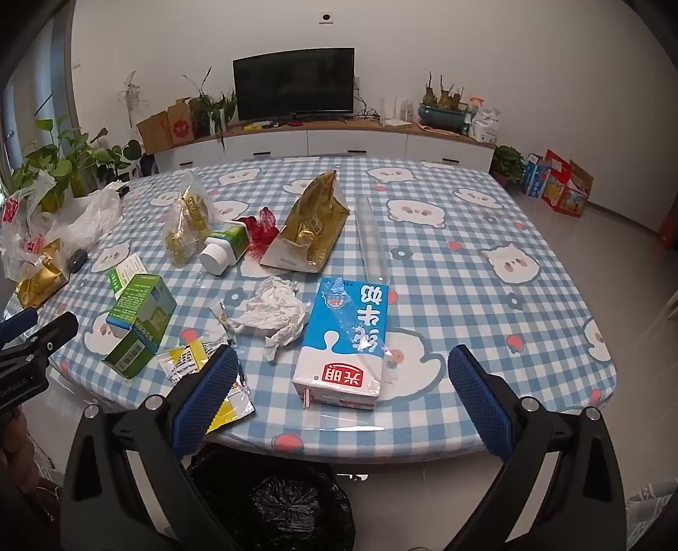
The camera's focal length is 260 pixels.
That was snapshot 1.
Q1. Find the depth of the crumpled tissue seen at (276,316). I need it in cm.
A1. About 23.9 cm.

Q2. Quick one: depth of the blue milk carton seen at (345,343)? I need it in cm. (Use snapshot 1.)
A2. About 20.1 cm.

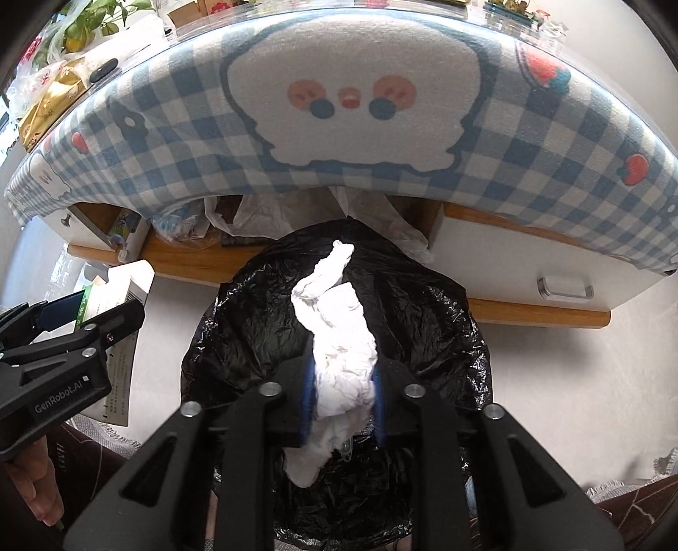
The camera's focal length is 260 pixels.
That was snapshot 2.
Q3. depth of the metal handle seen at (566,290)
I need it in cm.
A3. About 24.0 cm.

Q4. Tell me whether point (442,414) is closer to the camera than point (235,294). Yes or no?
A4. Yes.

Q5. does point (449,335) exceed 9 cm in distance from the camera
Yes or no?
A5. Yes.

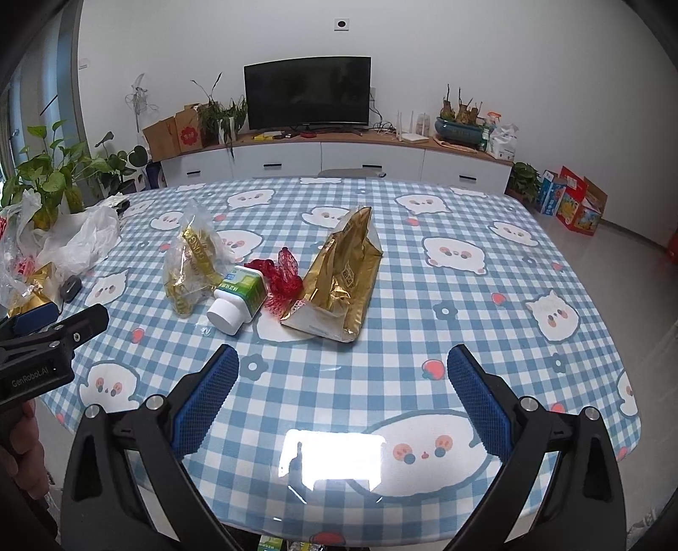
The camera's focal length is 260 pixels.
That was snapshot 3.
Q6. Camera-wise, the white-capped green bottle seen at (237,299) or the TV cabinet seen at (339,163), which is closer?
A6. The white-capped green bottle.

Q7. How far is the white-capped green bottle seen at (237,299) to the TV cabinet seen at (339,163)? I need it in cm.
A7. About 129.7 cm.

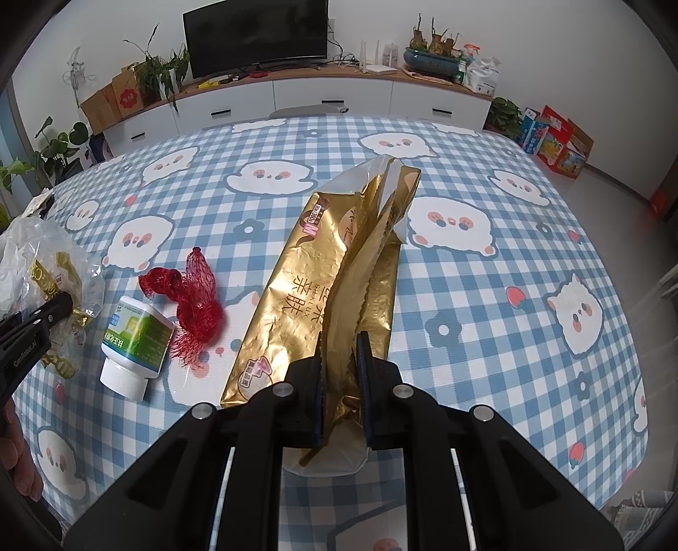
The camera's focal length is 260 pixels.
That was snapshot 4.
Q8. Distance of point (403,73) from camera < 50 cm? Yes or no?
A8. No.

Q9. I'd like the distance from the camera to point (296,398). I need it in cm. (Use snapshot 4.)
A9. About 7.2 cm.

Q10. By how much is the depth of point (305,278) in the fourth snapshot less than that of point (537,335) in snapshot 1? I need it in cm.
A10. 8.9 cm.

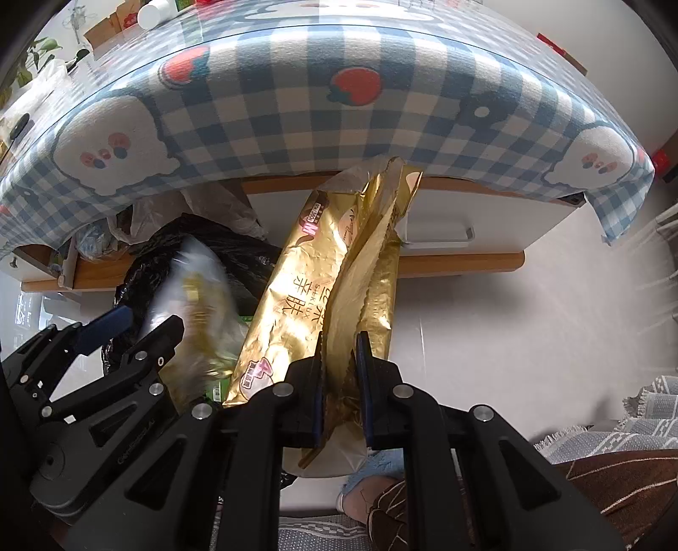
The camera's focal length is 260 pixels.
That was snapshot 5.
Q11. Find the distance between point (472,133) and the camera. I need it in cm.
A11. About 11.5 cm.

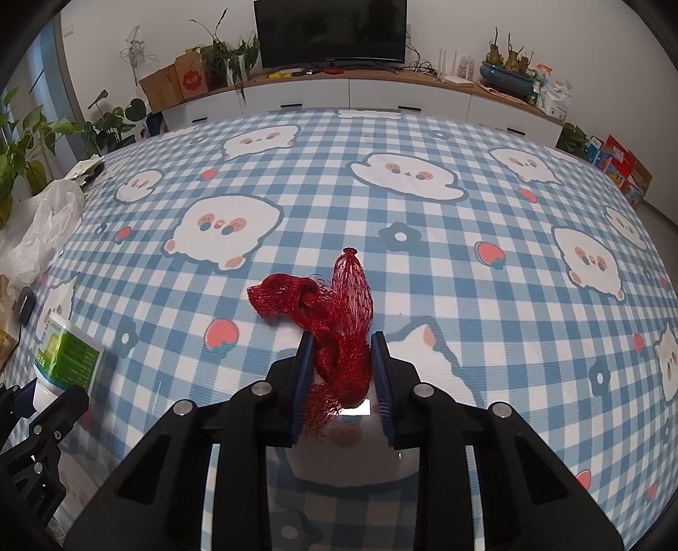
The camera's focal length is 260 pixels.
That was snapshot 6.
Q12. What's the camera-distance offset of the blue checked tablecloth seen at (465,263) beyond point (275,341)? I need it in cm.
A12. About 2.8 cm.

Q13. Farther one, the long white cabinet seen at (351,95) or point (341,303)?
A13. The long white cabinet seen at (351,95).

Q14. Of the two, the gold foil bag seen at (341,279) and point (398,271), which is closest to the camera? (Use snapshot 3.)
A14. The gold foil bag seen at (341,279).

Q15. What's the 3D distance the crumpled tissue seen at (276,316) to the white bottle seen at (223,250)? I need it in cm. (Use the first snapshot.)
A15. About 12.2 cm.

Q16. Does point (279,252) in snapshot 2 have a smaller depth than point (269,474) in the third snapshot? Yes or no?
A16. No.

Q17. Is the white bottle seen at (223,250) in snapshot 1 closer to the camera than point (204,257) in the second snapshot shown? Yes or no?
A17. Yes.

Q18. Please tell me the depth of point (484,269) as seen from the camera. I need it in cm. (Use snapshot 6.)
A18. About 16.3 cm.

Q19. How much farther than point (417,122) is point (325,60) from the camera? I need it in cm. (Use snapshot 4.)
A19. About 63.6 cm.

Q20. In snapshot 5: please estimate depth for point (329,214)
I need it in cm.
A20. About 16.4 cm.

